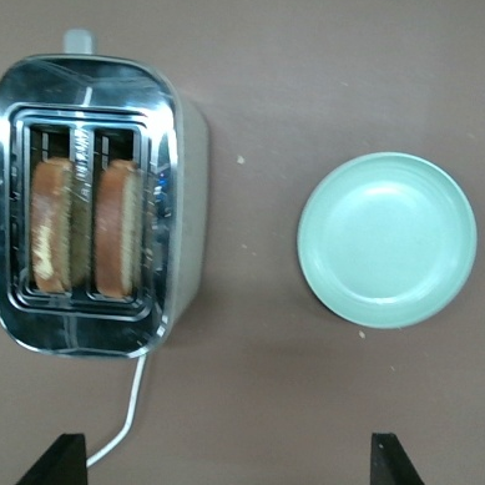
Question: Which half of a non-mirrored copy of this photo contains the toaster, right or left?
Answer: left

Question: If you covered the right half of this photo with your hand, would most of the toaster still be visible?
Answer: yes

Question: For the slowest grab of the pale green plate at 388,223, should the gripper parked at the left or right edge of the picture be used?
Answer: left

